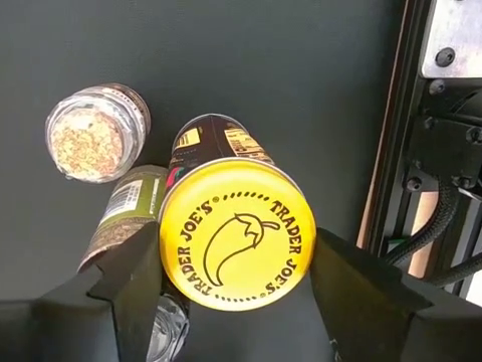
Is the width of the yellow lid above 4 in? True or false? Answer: false
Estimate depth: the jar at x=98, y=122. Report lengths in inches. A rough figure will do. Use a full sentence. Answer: The jar at x=98, y=122 sits 5 in from the camera.
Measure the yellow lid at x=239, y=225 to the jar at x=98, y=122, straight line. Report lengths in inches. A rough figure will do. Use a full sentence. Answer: The vector from the yellow lid at x=239, y=225 to the jar at x=98, y=122 has a length of 3 in.
